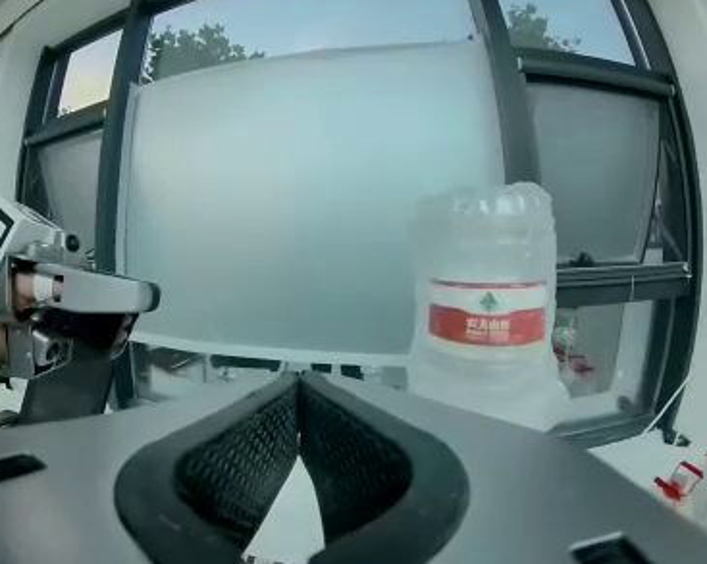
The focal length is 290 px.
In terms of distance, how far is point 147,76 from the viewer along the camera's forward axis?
101.8 centimetres

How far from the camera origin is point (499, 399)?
473 mm

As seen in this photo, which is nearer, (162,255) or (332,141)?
(332,141)

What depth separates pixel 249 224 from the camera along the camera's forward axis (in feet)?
3.495

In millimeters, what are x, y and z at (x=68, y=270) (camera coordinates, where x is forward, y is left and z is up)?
(168, 226, 0)

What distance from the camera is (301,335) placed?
44.05 inches

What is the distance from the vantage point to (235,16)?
3.134 feet

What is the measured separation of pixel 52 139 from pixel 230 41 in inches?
50.41

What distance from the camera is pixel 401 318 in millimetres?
1090

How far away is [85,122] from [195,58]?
27.64 inches

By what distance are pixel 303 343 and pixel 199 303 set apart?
475 millimetres

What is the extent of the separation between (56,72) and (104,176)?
1242 mm

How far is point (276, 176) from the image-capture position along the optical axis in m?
1.031

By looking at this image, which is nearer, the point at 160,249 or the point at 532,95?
the point at 532,95

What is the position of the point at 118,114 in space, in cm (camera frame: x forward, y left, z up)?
(96.3, 110.7, 78.2)

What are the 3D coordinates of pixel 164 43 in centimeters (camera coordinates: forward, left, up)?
(98.9, 93.7, 122.1)

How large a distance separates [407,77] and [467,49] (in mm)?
288

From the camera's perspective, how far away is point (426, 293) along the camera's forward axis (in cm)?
52.7

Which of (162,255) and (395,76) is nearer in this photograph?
(395,76)

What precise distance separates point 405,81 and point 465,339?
0.962 meters

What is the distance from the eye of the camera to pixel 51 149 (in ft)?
3.567
